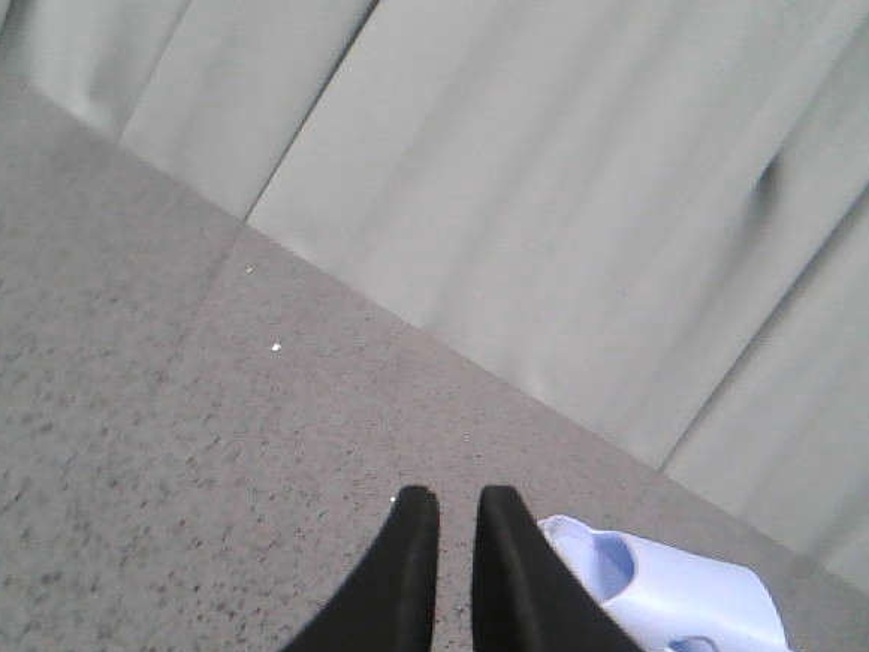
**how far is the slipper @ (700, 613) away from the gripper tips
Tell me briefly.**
283mm from the fingertips.

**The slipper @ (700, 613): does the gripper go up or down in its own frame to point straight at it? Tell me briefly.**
Go down.

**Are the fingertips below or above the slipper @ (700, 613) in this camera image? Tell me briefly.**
In the camera image, the fingertips are above the slipper @ (700, 613).

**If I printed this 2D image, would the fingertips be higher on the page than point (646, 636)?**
Yes.

